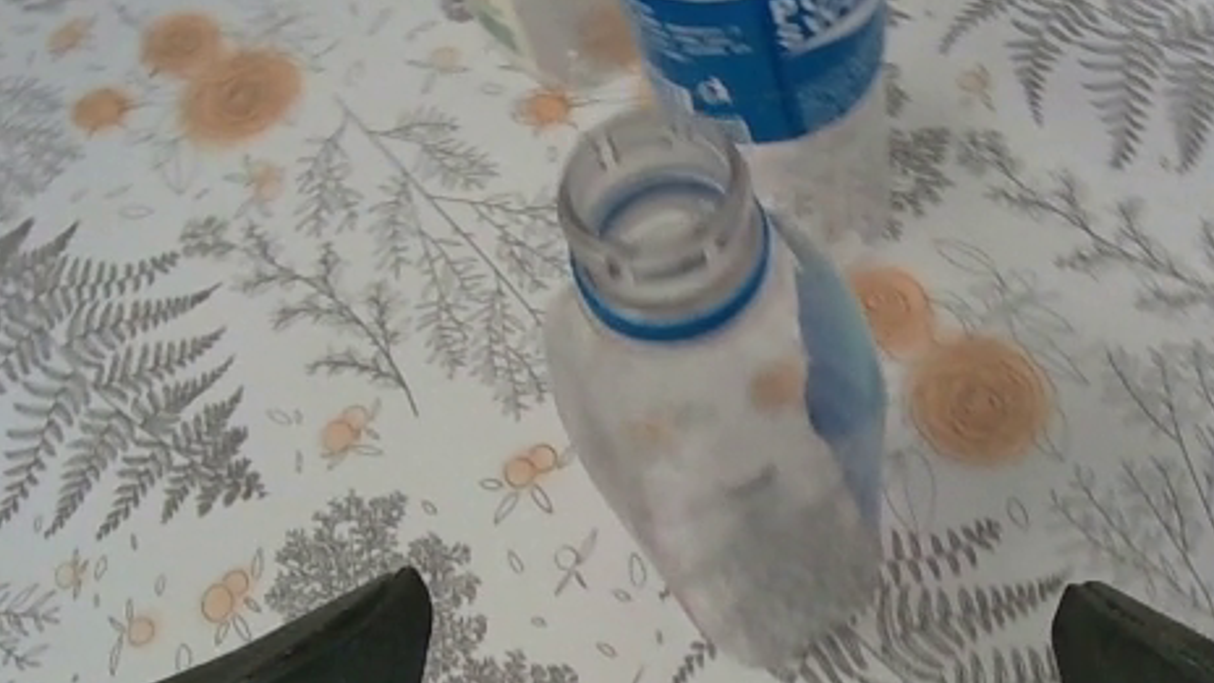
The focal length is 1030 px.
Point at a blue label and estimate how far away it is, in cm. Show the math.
Pixel: (783, 58)
Edges: (653, 75), (884, 0)
Size in the image = √((884 - 653)² + (75 - 0)²) = 243 px
True size ≈ 5.5 cm
Distance = focal length × true size / size in the image = 1030 × 5.5 / 243 = 23.3 cm
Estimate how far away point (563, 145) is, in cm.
35.0
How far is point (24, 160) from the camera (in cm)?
37.8
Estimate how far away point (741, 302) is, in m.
0.149
